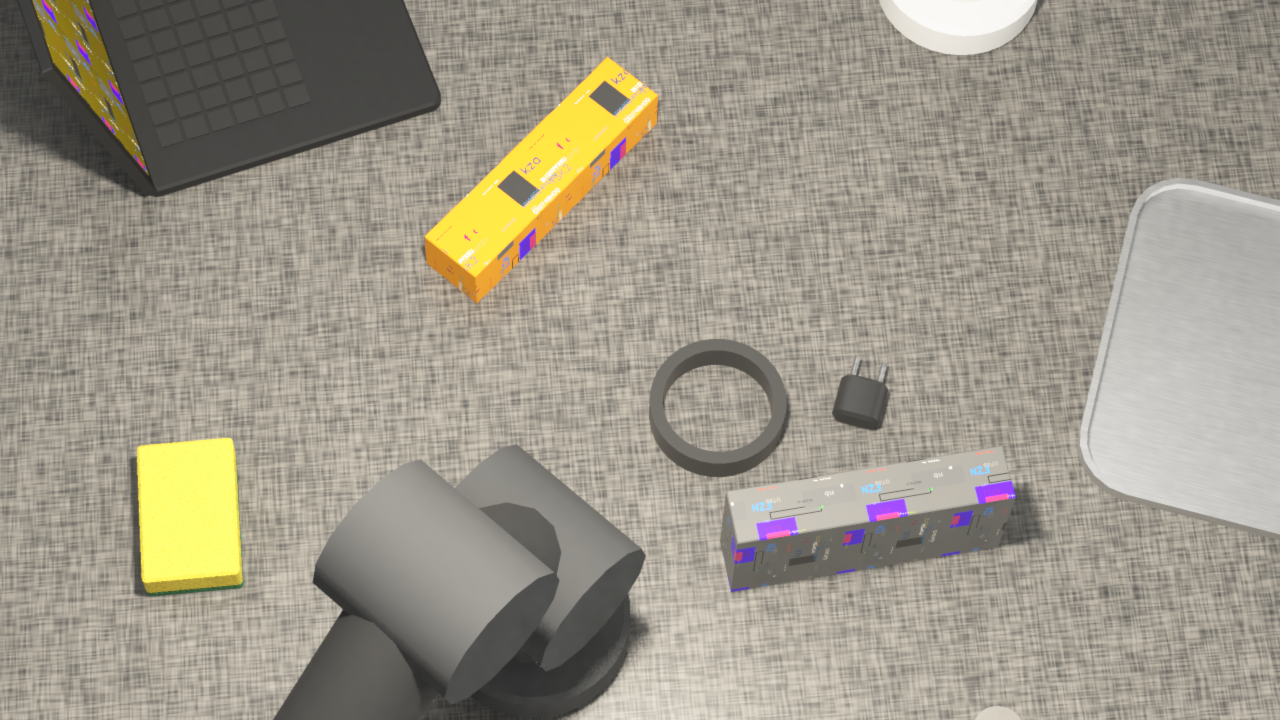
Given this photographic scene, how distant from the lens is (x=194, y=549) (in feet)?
6.424

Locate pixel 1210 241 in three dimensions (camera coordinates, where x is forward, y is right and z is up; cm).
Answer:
(210.1, 40.6, 8.4)

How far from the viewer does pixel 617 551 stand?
5.947 feet

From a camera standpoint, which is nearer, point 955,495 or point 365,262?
point 955,495

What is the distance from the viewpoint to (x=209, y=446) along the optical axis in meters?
1.990

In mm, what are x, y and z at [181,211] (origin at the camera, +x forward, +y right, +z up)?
(2098, -325, 105)

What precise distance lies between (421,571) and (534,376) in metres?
0.391

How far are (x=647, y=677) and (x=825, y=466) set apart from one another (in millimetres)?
196

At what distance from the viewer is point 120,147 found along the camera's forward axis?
2026 mm

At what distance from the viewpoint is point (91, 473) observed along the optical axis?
2011 millimetres

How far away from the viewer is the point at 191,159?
2.102m

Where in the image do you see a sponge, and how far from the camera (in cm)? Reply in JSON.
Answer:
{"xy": [189, 517], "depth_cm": 196.8}

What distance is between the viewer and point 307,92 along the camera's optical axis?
212.7 cm

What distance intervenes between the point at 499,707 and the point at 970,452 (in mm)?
350

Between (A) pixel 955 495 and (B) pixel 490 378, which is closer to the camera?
(A) pixel 955 495

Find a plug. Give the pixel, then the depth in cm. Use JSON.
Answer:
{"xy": [861, 398], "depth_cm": 202.7}

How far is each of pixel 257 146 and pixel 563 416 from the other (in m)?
0.300

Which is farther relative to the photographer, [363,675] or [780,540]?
[780,540]

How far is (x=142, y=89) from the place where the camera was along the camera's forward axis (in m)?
2.124
